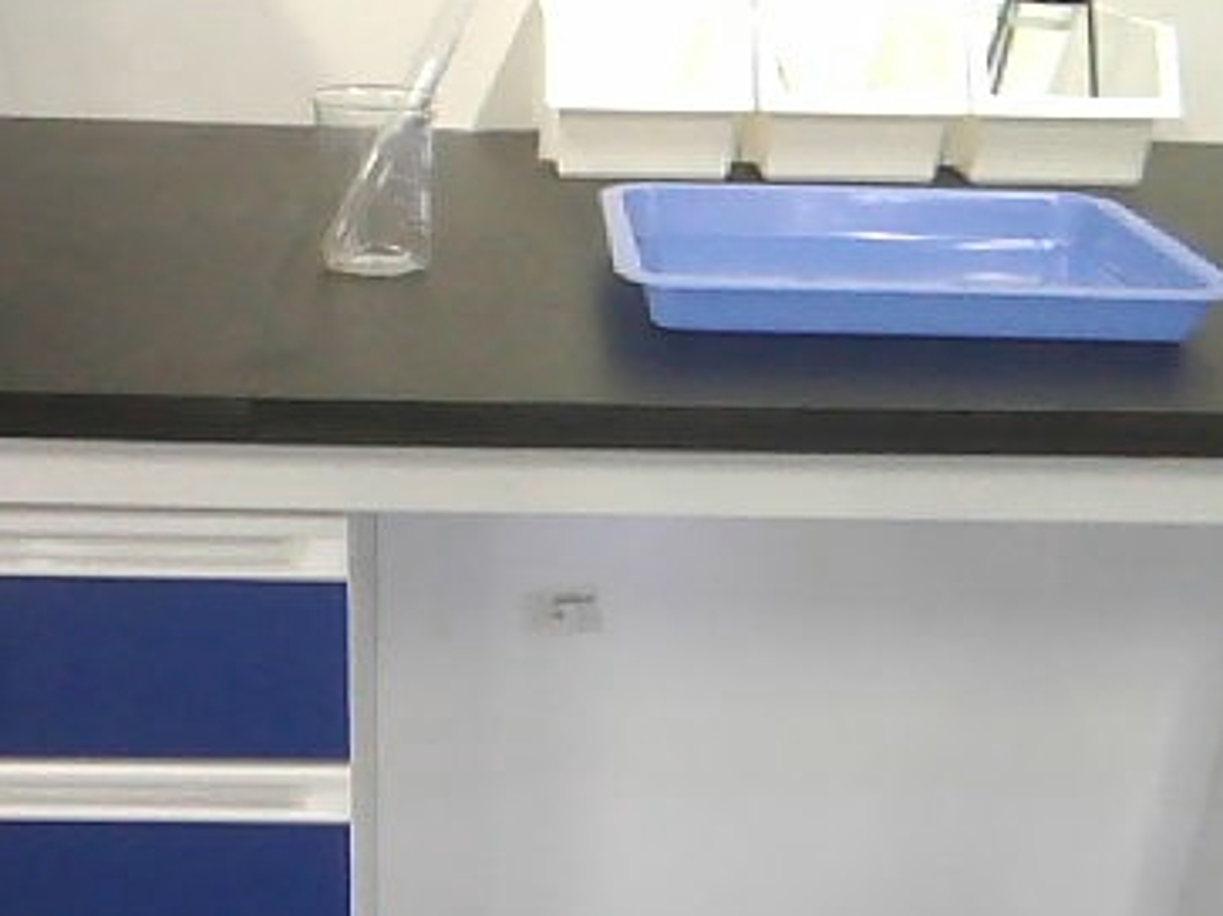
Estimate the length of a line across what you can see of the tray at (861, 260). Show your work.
Real size ≈ 32.4 cm
Edges: (613, 254), (1219, 269)
Apparent size = √((1219 − 613)² + (269 − 254)²) = 606 px
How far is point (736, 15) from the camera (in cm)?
126.2
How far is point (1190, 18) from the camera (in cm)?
139.3
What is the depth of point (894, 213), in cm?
106.3
